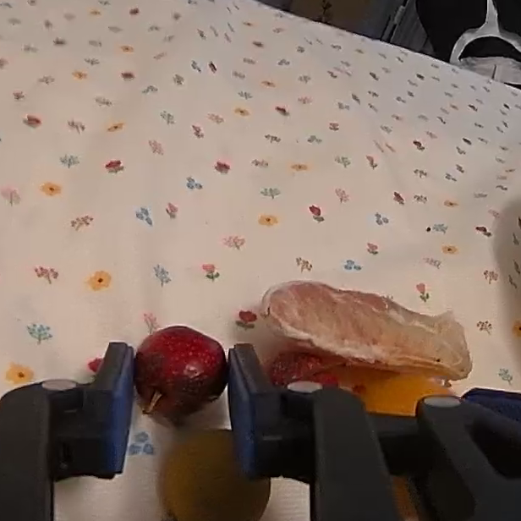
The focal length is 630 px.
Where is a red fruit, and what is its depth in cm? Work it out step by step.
Location: (178, 364)
Endpoints: (154, 333), (201, 407)
Apparent span = sqrt((201 - 154)^2 + (407 - 333)^2) = 88 px
True span ≈ 2.2 cm
Distance from the camera = focal length * true span / apparent span = 630 * 2.2 / 88 = 15.8 cm
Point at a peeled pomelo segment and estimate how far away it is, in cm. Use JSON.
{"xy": [357, 326], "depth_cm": 18.0}
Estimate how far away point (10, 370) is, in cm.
16.6
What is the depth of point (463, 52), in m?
1.10
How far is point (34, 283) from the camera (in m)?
0.19
